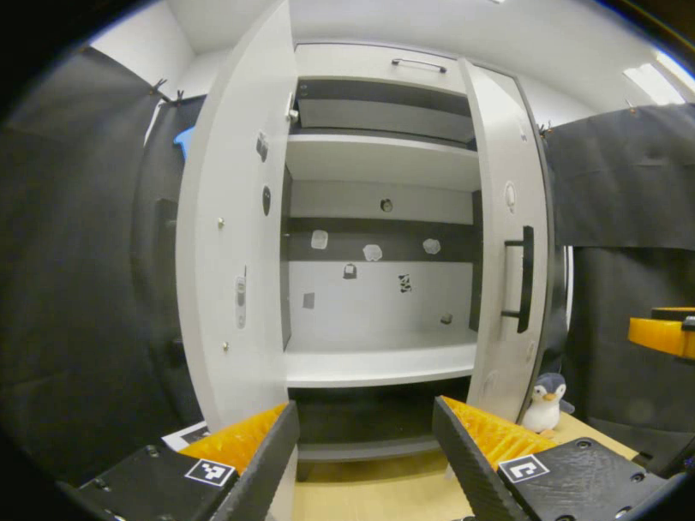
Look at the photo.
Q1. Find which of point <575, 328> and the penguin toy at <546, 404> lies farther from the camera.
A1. Point <575, 328> is further.

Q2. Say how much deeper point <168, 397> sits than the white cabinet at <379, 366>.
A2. Point <168, 397> is farther by 301 millimeters.

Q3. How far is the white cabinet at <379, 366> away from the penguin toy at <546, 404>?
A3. Roughly 468 millimeters.

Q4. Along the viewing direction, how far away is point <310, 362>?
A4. Depth: 468 millimeters.

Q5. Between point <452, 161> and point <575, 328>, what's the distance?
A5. My estimate is 919 millimeters.

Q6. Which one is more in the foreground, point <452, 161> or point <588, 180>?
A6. That would be point <452, 161>.

